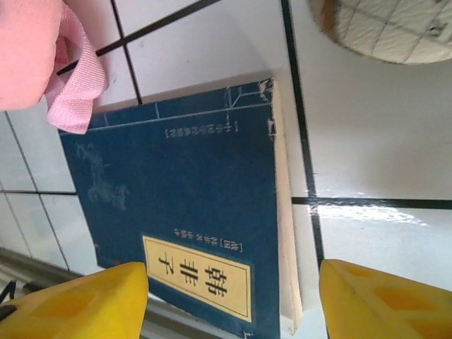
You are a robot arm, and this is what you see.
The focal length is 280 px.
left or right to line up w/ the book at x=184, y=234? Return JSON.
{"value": "left"}
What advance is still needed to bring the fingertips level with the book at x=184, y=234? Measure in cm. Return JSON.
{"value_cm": 7.4}
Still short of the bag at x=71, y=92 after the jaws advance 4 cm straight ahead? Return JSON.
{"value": true}
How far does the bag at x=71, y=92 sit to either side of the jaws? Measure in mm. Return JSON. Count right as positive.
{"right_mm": -97}
